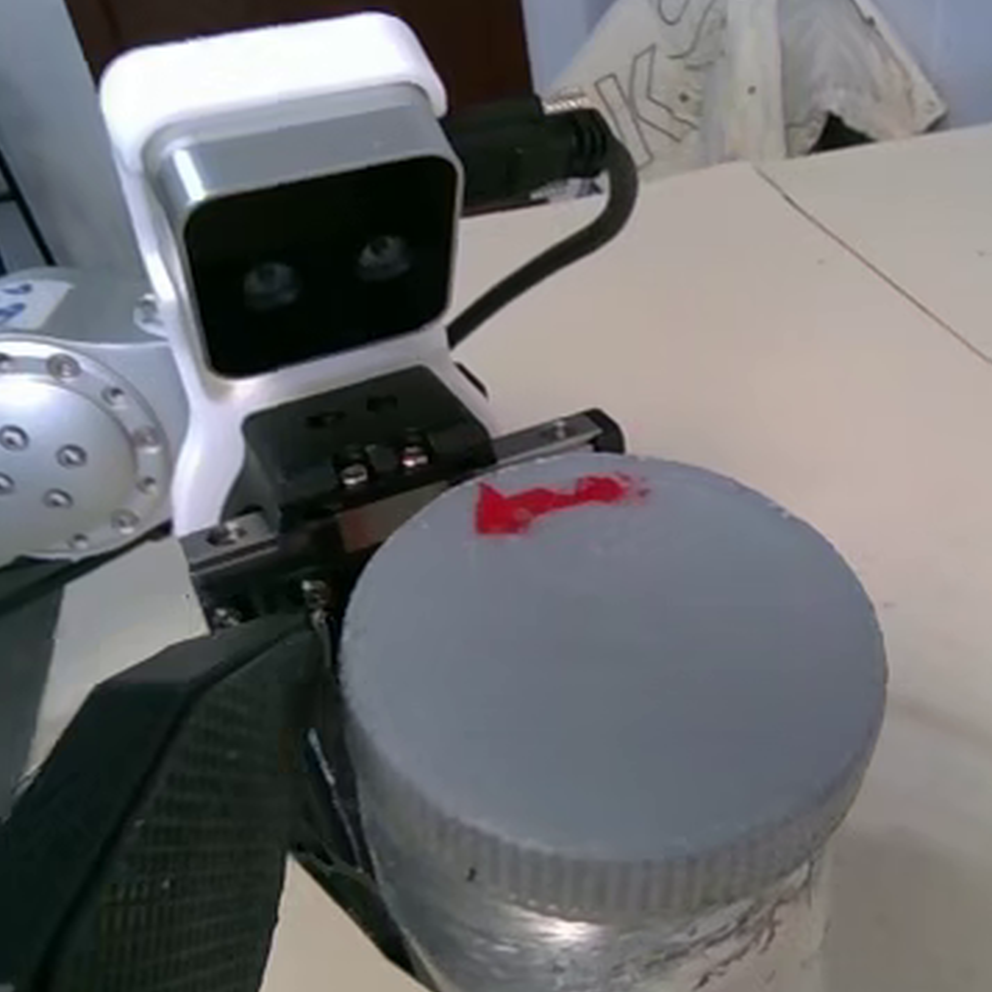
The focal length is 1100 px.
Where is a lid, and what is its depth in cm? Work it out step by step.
Location: (618, 662)
Edge pixels: (343, 686), (885, 686)
Span in the image = 885 − 343 = 542 px
Real span ≈ 4.8 cm
Depth = focal length × real span / span in the image = 1100 × 4.8 / 542 = 9.7 cm
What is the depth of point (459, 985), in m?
0.104
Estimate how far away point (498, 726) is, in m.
0.092
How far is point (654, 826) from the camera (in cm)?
8.5
